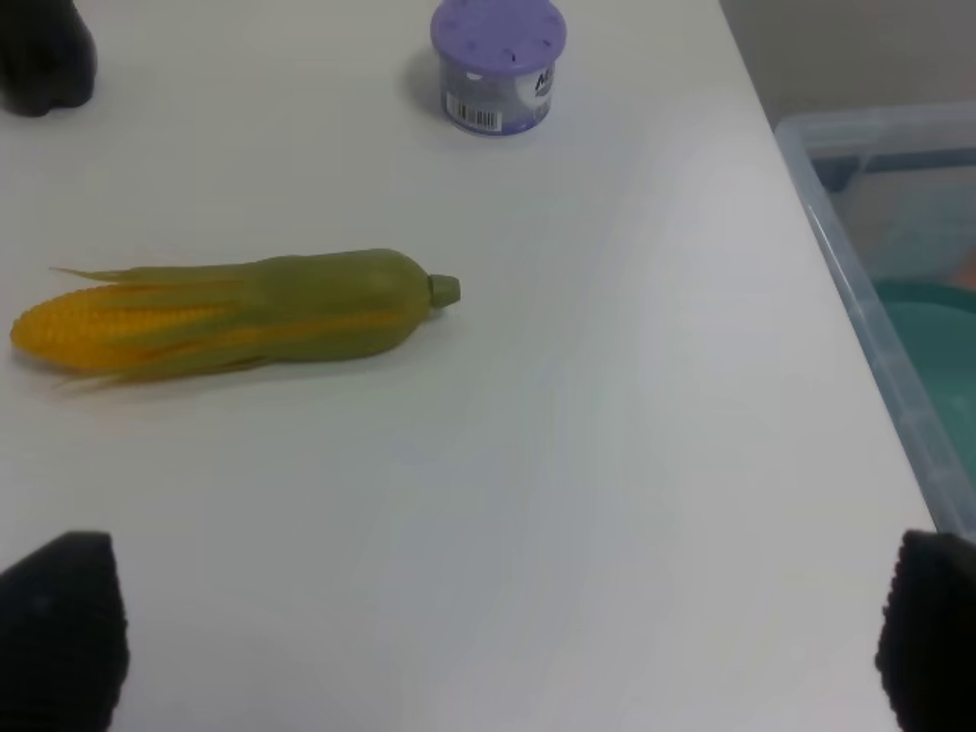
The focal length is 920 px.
Find a green-husked yellow corn cob. Give the pixel, then the depth in cm. (229,311), 41.4 centimetres
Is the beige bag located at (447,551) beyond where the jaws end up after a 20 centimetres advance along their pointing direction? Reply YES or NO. not in view
